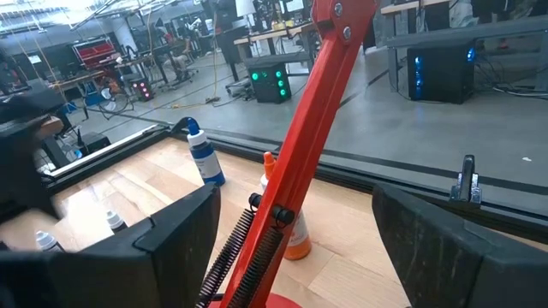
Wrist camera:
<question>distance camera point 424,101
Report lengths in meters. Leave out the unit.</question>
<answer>2.622</answer>
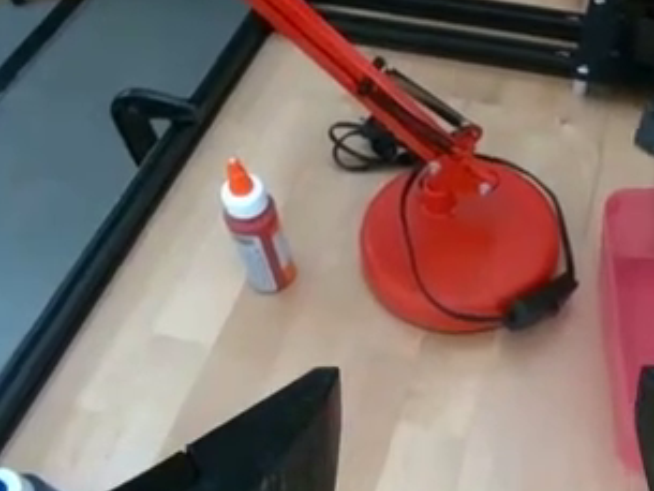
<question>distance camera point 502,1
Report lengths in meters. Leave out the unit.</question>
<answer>0.673</answer>
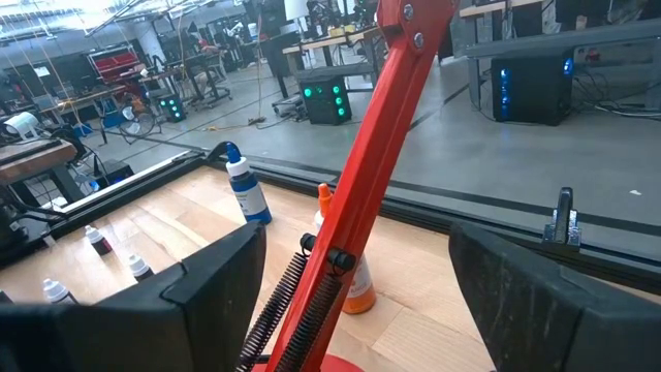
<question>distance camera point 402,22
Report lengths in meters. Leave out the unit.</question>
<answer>0.117</answer>
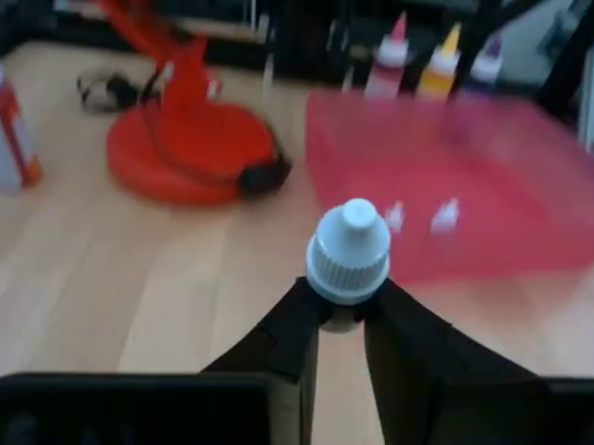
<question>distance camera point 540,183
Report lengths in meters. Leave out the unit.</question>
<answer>0.409</answer>
